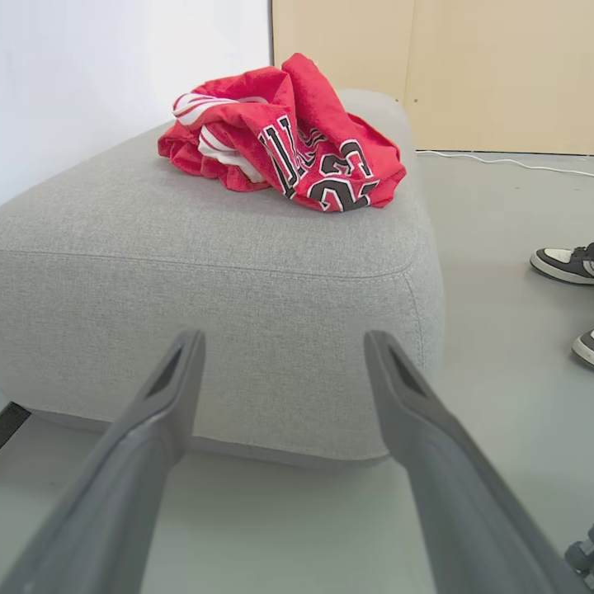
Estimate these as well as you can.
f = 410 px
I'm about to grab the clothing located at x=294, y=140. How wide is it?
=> 140 mm
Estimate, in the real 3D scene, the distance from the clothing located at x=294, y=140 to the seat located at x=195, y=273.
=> 156 mm
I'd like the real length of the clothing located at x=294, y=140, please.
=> 243 mm
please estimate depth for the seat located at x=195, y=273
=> 364 mm
